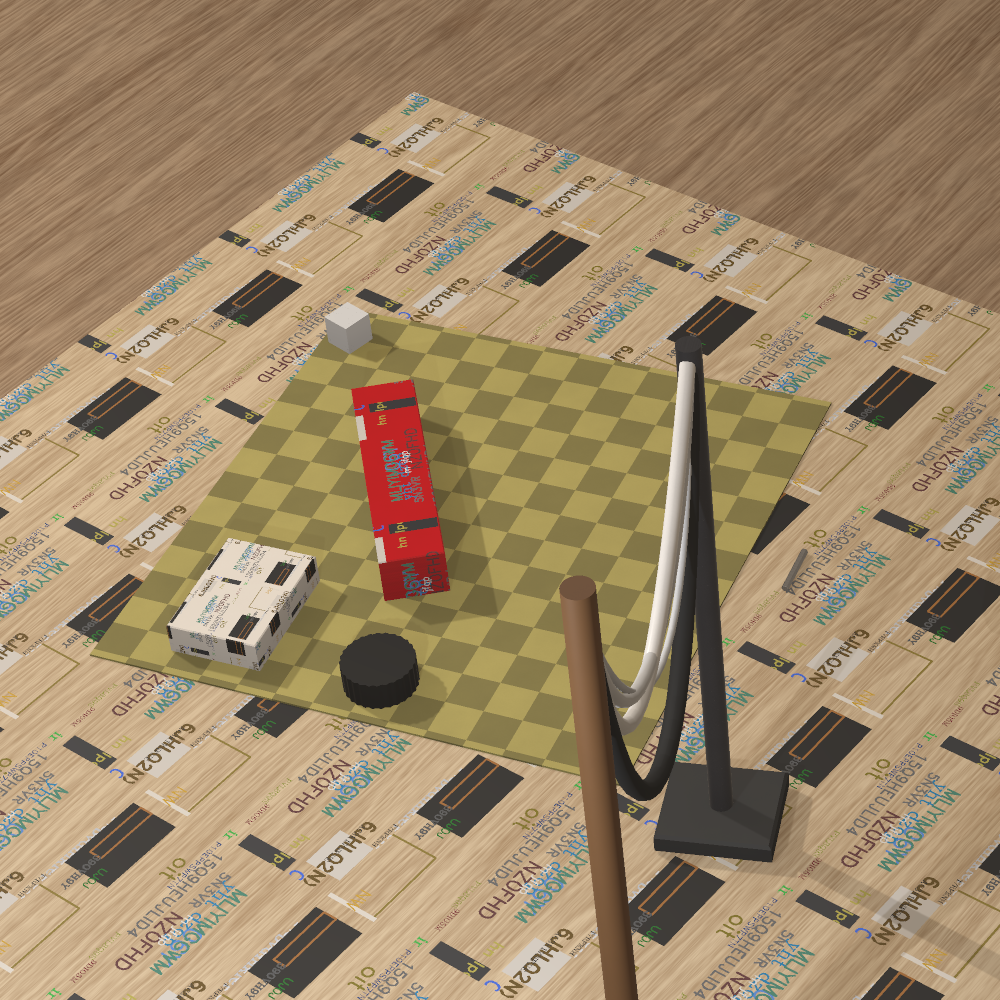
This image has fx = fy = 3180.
### Quick one: depth of the box @ (x=400, y=491)?
1. 2.22 metres
2. 4.43 metres
1. 2.22 metres

### Can you measure the spot at (x=65, y=636) to the box @ (x=400, y=491)?
1. 0.48 metres
2. 0.25 metres
3. 0.07 metres
4. 0.13 metres
2. 0.25 metres

### Estimate the true distance between the cap @ (x=379, y=670) and the spot at (x=70, y=169).
1. 1.08 metres
2. 0.64 metres
3. 1.83 metres
3. 1.83 metres

### Please tell me the depth of the cap @ (x=379, y=670) as seen from the camera.
1. 2.11 metres
2. 5.15 metres
3. 3.30 metres
1. 2.11 metres

### what depth is the block @ (x=348, y=328) at
1. 1.10 metres
2. 5.20 metres
3. 2.39 metres
3. 2.39 metres

